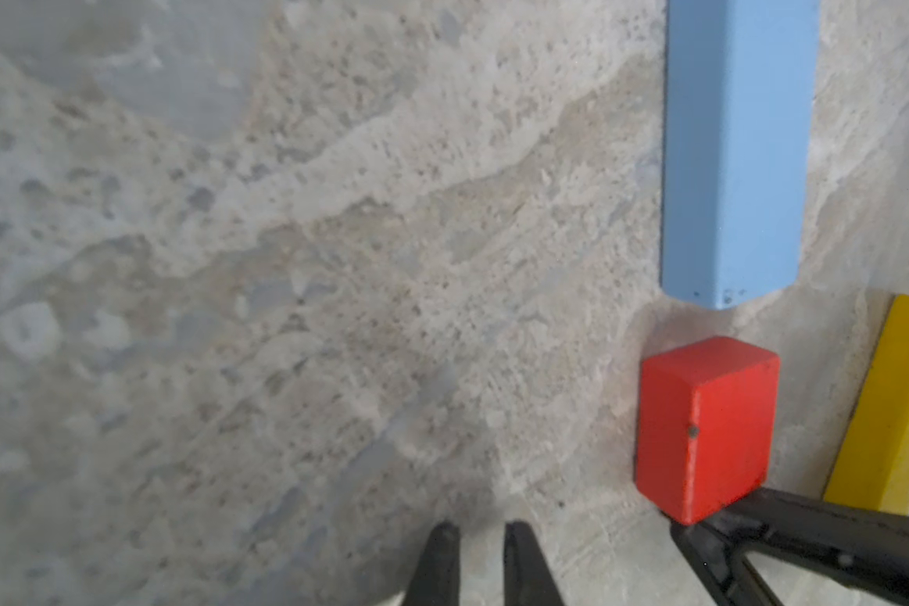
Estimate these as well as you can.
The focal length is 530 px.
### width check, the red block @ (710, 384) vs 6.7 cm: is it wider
No.

